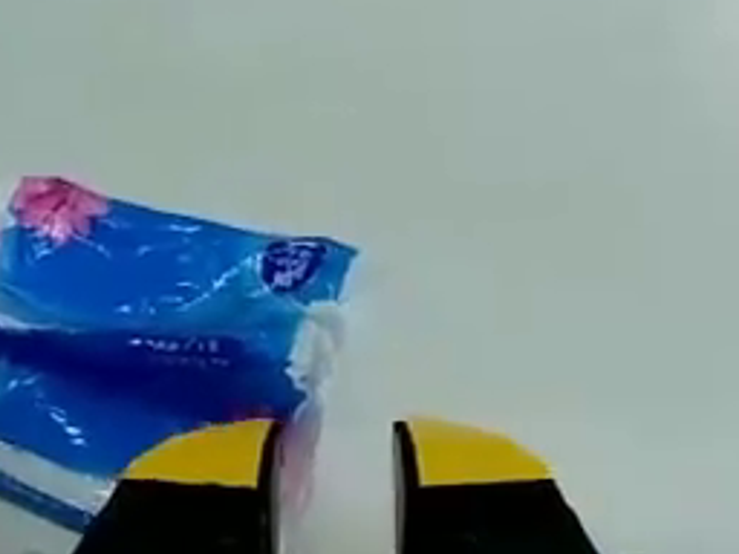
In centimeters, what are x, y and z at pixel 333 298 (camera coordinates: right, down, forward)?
(-1.1, 0.7, 18.2)

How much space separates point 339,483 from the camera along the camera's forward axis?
0.529 feet

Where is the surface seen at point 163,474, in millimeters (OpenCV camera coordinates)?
(-31, 32, 87)

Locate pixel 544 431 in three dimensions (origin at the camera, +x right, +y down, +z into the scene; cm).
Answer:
(5.1, 4.7, 17.0)

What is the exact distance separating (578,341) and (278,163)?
12.7cm

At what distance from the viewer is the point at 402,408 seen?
0.573 ft

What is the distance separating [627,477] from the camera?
6.31 inches

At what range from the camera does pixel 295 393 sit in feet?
0.51

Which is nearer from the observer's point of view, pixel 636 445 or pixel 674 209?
pixel 636 445

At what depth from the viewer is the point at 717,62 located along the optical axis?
0.27 m

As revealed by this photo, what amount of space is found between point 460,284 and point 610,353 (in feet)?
0.18

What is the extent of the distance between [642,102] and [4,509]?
0.959 ft

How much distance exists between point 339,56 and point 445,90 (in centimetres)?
5.3

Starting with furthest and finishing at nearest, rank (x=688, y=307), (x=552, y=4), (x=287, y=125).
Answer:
(x=552, y=4)
(x=287, y=125)
(x=688, y=307)

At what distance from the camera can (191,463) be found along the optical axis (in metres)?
0.09

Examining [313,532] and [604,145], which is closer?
[313,532]

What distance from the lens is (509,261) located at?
0.20 meters

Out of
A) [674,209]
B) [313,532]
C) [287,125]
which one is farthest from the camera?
[287,125]

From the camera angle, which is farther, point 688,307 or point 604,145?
point 604,145

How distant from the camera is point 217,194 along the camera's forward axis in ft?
0.71

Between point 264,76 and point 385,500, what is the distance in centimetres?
18.7

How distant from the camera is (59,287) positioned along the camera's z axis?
18.8cm

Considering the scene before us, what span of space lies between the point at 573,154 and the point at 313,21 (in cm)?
14.4
